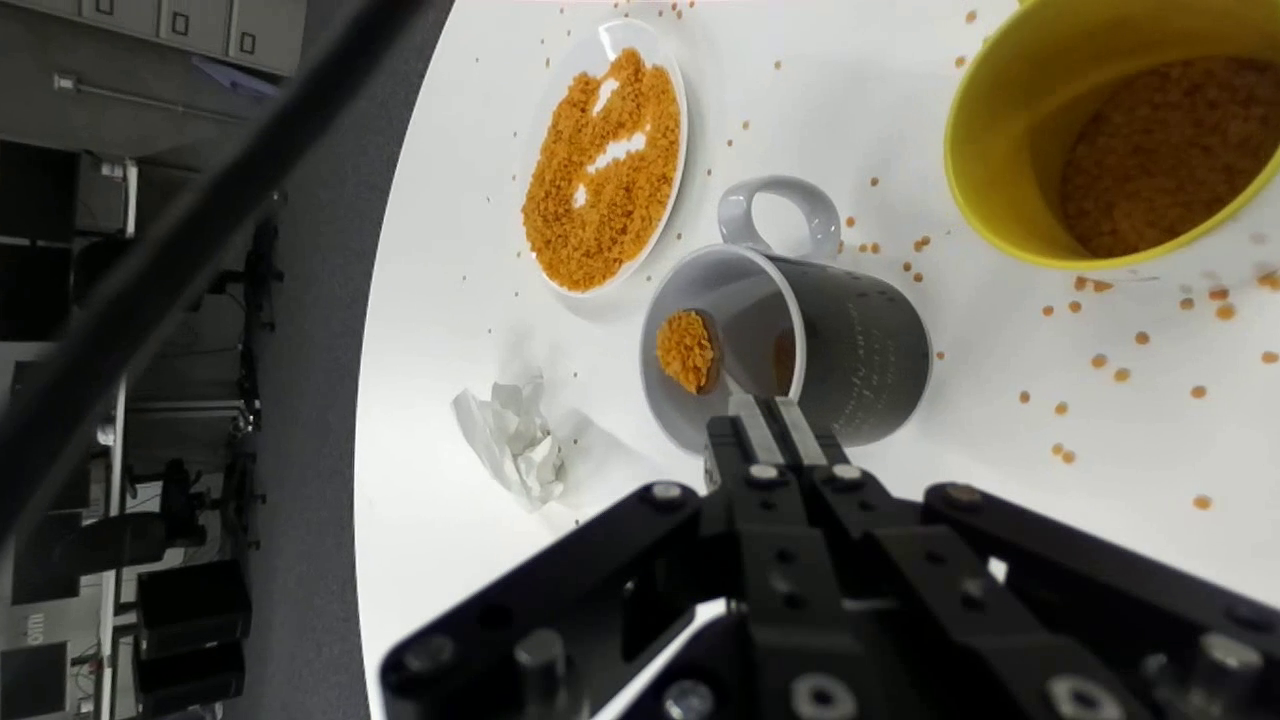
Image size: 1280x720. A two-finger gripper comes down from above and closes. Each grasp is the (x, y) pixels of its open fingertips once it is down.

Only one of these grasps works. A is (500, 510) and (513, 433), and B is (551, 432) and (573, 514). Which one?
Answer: B

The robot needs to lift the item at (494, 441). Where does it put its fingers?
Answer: [[527, 509], [542, 428]]

